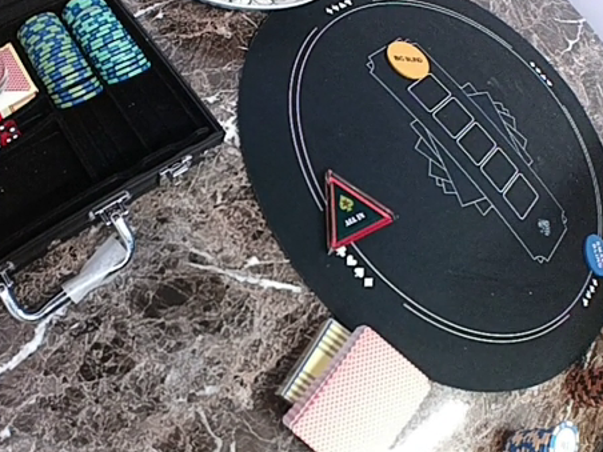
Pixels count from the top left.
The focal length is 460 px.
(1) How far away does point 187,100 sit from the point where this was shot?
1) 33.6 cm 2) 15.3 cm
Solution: 1
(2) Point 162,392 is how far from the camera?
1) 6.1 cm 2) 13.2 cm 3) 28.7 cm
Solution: 3
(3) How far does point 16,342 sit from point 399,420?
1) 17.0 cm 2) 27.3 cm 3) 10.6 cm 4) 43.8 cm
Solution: 2
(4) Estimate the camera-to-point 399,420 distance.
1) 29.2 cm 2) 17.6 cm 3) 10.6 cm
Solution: 1
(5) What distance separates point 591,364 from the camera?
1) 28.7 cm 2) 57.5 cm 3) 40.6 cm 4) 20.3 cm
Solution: 3
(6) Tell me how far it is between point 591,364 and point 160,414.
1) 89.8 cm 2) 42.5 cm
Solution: 2
